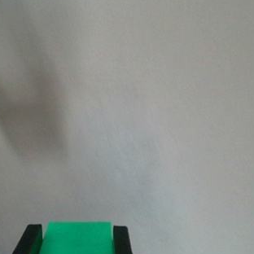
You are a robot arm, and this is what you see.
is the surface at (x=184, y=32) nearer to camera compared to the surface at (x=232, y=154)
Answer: Yep
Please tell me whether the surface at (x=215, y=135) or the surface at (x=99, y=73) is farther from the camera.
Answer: The surface at (x=215, y=135)
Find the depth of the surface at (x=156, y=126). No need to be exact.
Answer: 234 millimetres
